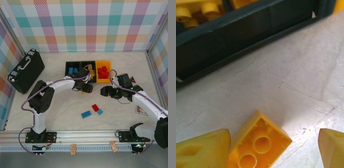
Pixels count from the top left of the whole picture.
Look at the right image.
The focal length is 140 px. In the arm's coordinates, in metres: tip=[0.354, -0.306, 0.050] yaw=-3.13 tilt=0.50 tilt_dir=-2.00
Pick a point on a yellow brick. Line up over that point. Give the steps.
Yellow brick: at (259, 145)
Where the gripper would land: (271, 132)
Error right in the picture ≈ -0.009 m
Error up in the picture ≈ -0.009 m
Picture right, in the arm's axes = (cos(yaw), sin(yaw)) = (cos(-3.13), sin(-3.13)) = (-1.000, -0.012)
Picture up, in the arm's axes = (-sin(yaw), cos(yaw)) = (0.012, -1.000)
Move = error right · picture right + error up · picture up = -0.009 · (-1.000, -0.012) + (-0.009) · (0.012, -1.000) = (0.009, 0.009) m
Target = tip + move = (0.354, -0.306) + (0.009, 0.009) = (0.363, -0.297) m
Length of the move = √(0.009² + 0.009²) = 0.013 m
Already lined up (within 0.02 m)? 0.013 < 0.02, so yes
